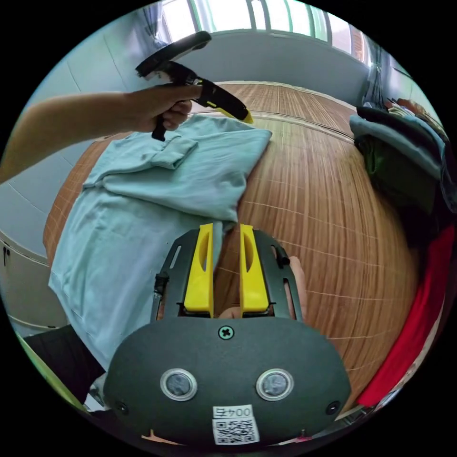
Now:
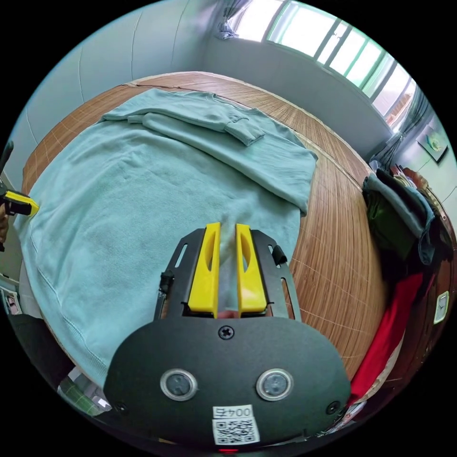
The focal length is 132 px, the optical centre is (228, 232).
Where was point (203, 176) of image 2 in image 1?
[139, 221]
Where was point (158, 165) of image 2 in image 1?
[114, 223]
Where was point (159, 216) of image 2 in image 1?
[118, 263]
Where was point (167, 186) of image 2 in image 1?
[120, 239]
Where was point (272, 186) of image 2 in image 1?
[188, 206]
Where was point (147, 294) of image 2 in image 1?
[120, 315]
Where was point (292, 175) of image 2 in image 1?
[219, 177]
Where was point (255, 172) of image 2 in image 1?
[173, 198]
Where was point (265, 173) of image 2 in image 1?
[186, 191]
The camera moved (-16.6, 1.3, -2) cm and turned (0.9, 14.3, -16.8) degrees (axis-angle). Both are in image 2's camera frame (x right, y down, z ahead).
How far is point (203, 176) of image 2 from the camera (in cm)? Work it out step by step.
In image 1: (139, 221)
Lens distortion: too large to triangulate
Depth ≈ 19.2 cm
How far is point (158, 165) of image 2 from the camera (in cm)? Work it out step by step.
In image 1: (114, 223)
Lens distortion: too large to triangulate
Depth ≈ 17.7 cm
